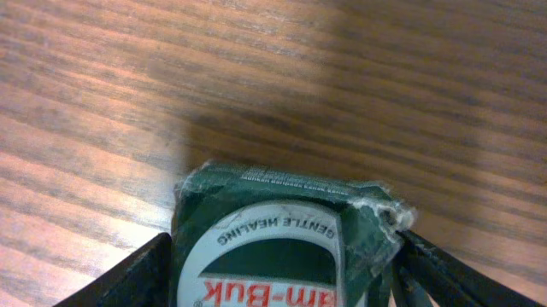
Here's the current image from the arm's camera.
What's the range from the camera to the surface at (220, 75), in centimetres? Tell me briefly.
Depth: 9.6 cm.
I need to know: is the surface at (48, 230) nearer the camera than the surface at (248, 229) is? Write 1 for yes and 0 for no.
0
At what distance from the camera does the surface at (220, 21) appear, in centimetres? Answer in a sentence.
It's about 9.5 cm away.
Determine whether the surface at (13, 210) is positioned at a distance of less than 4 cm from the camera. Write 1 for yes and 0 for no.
0
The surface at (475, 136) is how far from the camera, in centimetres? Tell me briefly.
9.6 cm from the camera.
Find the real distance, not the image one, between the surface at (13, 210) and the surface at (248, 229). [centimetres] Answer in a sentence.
They're about 9.5 cm apart.
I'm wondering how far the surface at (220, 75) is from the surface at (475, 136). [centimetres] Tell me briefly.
Approximately 9.1 cm.
